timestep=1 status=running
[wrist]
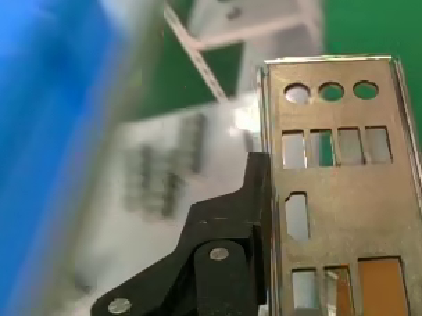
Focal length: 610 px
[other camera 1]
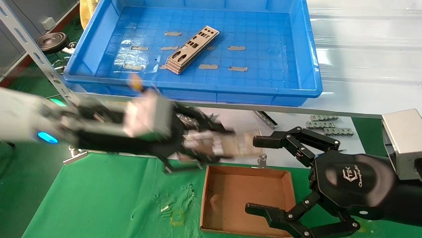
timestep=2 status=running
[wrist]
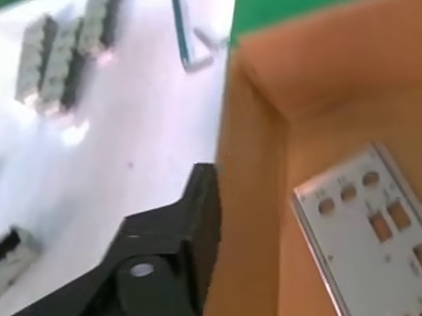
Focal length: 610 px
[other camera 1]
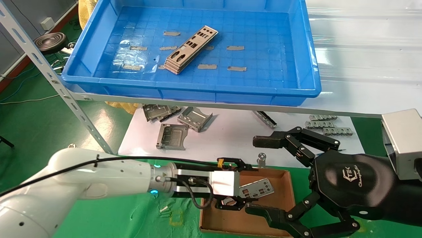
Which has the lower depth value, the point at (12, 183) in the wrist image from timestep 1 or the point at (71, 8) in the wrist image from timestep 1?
The point at (12, 183) in the wrist image from timestep 1.
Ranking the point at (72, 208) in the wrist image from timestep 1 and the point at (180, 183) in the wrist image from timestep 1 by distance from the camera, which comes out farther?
The point at (180, 183) in the wrist image from timestep 1.
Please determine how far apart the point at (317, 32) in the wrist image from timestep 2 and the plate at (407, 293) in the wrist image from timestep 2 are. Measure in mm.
~110 millimetres.
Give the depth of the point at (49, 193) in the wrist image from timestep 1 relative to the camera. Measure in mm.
~229 millimetres.
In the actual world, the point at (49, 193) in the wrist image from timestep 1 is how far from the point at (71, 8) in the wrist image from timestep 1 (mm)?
~73 millimetres.
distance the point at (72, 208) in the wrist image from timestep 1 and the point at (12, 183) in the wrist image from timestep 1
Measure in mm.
~30 millimetres.
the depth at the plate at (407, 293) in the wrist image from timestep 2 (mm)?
~212 millimetres.
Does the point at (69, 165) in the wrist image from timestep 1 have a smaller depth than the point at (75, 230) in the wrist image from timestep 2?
Yes.
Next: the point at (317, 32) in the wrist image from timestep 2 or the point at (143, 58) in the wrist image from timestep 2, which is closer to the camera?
The point at (317, 32) in the wrist image from timestep 2.
